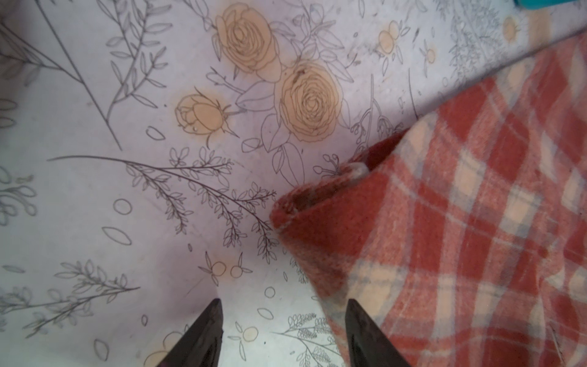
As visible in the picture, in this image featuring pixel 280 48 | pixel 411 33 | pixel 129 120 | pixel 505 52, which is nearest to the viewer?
pixel 129 120

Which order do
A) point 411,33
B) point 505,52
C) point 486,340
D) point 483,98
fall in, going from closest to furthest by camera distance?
point 411,33 < point 483,98 < point 505,52 < point 486,340

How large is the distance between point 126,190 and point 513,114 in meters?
0.287

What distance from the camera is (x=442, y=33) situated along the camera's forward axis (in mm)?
144

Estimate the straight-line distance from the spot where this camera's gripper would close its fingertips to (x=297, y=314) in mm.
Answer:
32

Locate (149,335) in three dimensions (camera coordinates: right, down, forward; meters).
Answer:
(-0.060, 0.059, 0.091)

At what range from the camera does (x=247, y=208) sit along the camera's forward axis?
0.102m

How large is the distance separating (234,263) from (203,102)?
0.236 feet

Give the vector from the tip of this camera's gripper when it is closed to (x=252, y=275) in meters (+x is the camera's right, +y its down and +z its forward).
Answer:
(-0.016, -0.010, 0.013)

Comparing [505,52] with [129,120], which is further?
[505,52]

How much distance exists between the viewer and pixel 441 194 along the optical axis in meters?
0.144

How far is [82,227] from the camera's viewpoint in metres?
0.078

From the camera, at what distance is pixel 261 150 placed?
4.03 inches

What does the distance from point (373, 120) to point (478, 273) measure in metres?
0.173

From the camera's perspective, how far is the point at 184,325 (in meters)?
0.096

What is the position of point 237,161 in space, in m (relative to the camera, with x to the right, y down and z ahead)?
(-0.023, -0.014, 0.098)

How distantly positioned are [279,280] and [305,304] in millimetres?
24

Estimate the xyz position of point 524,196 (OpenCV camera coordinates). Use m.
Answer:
(0.229, 0.003, 0.196)

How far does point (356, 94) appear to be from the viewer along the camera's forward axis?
0.121 metres

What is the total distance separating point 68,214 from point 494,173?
0.284m

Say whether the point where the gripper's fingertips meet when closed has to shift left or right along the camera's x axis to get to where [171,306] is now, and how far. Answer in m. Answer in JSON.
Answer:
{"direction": "left", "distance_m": 0.051}

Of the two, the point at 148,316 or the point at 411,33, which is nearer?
the point at 148,316

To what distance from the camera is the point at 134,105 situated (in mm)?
81

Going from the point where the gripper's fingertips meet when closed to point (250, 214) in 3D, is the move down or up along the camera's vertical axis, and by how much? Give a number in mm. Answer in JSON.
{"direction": "up", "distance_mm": 40}

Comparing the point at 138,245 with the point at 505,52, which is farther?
the point at 505,52

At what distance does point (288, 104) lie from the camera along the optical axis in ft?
0.346

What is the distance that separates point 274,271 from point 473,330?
8.35 inches
